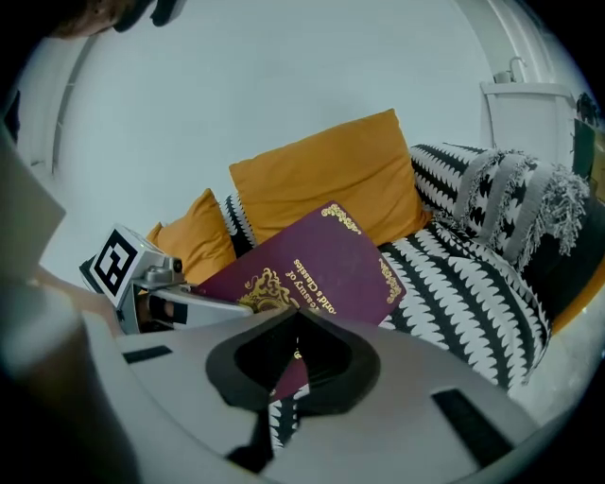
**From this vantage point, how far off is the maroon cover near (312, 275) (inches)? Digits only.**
5.9

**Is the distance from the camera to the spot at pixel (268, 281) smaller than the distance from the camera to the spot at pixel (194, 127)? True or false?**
true

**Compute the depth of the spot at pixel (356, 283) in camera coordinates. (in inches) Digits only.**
5.9

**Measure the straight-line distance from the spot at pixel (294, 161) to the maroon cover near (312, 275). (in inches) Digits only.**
12.0

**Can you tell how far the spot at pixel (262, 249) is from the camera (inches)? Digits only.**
6.1

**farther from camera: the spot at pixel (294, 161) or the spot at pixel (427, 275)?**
spot at pixel (294, 161)

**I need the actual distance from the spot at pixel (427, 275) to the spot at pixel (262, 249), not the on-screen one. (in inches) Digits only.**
11.7

